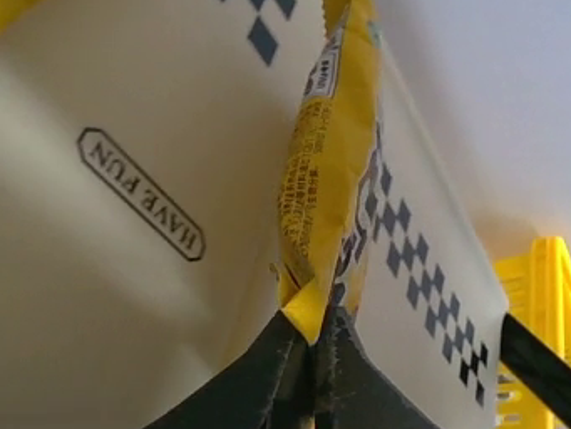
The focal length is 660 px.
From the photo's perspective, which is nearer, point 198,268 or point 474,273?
point 198,268

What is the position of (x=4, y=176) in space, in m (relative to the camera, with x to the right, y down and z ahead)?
(-0.049, -0.007, 0.120)

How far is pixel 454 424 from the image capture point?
1.004ft

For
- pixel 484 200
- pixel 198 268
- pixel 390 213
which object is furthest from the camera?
pixel 484 200

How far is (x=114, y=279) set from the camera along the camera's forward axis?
13.8cm

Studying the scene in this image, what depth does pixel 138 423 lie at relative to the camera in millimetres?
137

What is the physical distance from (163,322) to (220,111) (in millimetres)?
61

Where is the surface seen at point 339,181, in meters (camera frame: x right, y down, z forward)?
(0.011, -0.007, 0.137)

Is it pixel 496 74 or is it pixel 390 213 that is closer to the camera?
pixel 390 213

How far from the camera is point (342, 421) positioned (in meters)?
0.084

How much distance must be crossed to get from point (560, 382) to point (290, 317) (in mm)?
292

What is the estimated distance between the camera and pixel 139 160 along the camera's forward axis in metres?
0.150

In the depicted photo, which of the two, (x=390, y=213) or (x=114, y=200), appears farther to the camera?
(x=390, y=213)

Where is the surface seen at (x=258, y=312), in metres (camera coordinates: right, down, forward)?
(-0.007, 0.027, 0.180)

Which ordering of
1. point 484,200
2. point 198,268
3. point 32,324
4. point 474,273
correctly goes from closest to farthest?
point 32,324 → point 198,268 → point 474,273 → point 484,200

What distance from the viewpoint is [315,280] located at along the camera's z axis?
12.5cm

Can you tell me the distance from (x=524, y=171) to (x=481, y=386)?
23.2cm

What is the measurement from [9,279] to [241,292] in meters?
0.069

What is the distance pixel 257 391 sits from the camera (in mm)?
96

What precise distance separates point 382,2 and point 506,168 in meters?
0.179

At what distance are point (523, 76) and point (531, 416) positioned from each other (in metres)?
0.248

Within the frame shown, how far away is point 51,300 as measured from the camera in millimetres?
124

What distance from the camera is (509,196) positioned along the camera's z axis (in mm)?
545
